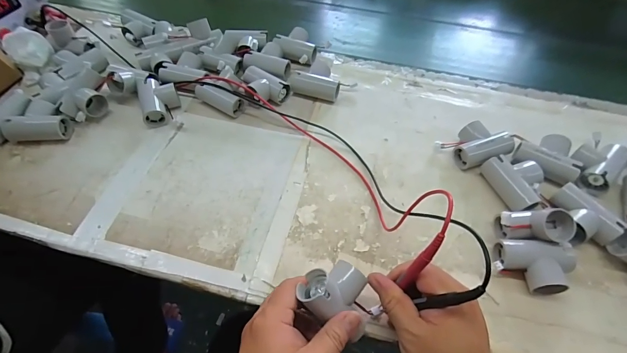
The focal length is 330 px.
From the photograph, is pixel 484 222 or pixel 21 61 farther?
pixel 21 61

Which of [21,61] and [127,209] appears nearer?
[127,209]

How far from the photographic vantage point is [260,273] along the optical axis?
1.205 ft

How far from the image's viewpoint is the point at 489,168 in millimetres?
429

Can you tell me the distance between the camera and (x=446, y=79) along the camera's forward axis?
56.2 cm

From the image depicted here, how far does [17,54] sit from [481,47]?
2.658 feet

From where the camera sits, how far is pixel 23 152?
18.12 inches

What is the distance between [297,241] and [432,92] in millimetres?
341

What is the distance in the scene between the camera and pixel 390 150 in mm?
469

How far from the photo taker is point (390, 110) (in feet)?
1.685

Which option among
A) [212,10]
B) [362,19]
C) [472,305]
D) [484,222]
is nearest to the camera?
[472,305]

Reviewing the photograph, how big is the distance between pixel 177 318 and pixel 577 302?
1009 mm

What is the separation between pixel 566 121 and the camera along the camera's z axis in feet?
1.669

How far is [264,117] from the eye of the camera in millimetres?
496

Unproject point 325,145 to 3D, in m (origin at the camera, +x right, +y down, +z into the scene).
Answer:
(0.017, -0.044, 0.470)

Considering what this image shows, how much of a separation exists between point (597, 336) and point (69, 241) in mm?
586

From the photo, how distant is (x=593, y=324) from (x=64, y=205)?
2.032 feet

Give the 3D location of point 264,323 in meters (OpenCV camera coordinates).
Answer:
(-0.040, 0.120, 0.267)

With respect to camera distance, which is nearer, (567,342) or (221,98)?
(567,342)

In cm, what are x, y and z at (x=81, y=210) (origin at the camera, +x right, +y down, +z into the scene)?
(-29.1, 4.2, 41.0)

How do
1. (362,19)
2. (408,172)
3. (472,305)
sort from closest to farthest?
1. (472,305)
2. (408,172)
3. (362,19)

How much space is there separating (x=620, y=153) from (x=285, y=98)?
0.470 meters

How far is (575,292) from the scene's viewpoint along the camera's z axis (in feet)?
1.167
